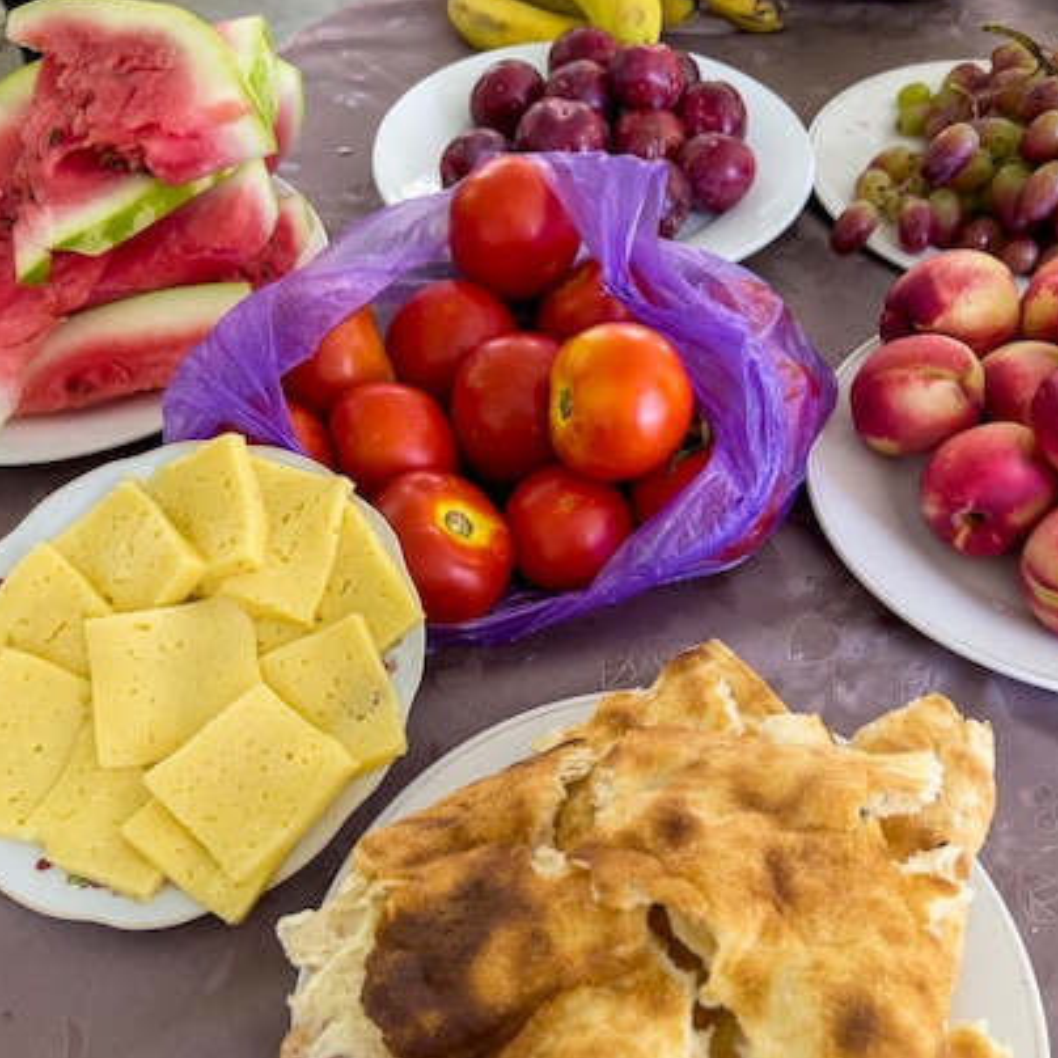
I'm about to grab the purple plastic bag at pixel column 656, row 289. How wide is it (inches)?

I'd estimate 10.4 in.

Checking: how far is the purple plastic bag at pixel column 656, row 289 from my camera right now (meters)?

It's 0.759 m away.

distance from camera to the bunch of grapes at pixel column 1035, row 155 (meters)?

About 0.849 m.

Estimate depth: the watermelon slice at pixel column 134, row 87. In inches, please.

31.0 in or so.

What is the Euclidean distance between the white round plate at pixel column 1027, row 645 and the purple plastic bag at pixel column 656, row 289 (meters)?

~0.227 m

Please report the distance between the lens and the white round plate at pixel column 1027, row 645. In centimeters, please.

I'd estimate 69.6 cm.

